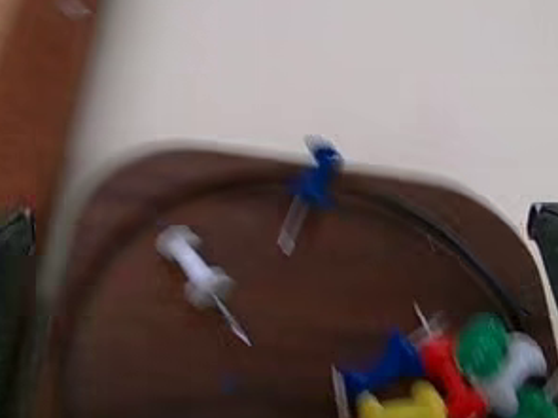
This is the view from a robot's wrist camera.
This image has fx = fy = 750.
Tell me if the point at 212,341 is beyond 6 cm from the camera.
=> Yes.
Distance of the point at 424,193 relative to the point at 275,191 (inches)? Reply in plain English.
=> Straight-line distance, the point at 275,191 to the point at 424,193: 1.3 in.
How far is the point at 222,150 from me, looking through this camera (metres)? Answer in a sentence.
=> From the lens, the point at 222,150 is about 0.162 m away.
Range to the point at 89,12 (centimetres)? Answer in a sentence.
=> The distance from the camera to the point at 89,12 is 16.3 cm.
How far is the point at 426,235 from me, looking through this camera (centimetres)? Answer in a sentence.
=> Along the camera's viewing axis, the point at 426,235 is 15.2 cm out.
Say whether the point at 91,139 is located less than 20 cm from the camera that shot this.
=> Yes.
